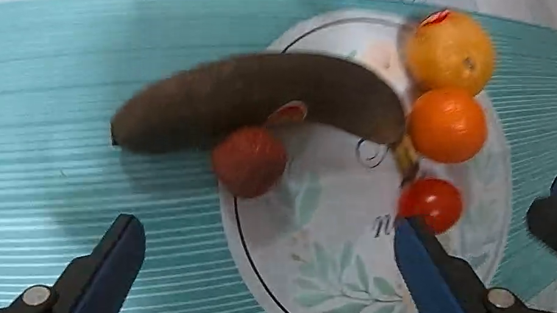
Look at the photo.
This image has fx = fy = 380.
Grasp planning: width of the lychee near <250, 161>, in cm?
3.0 centimetres

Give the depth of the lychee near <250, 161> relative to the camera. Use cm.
14.6 centimetres

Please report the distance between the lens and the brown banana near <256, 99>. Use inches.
6.0 inches

